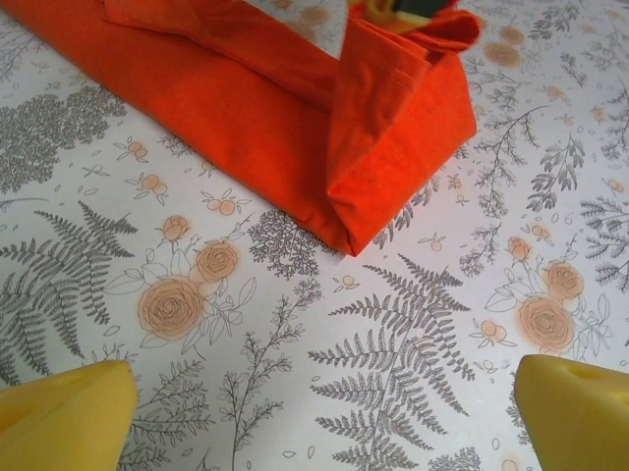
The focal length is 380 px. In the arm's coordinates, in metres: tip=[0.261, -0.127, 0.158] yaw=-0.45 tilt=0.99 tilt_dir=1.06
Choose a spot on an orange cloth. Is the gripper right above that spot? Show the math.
Orange cloth: pixel (332, 137)
Going straight down, the gripper lands at: (303, 423)
Gap right in the picture ≈ 0.015 m
Gap up in the picture ≈ 0.160 m
Picture right, in the arm's axes = (cos(yaw), sin(yaw)) = (cos(-0.45), sin(-0.45)) = (0.900, -0.435)
Picture up, in the arm's axes = (-sin(yaw), cos(yaw)) = (0.435, 0.900)
Move = gap right × picture right + gap up × picture up = 0.015 × (0.900, -0.435) + 0.160 × (0.435, 0.900) = (0.083, 0.137) m
Target = tip + move = (0.261, -0.127) + (0.083, 0.137) = (0.344, 0.010) m
Length of the move = √(0.083² + 0.137²) = 0.160 m
Lined up (within 0.02 m)? 0.160 ≥ 0.02, so no
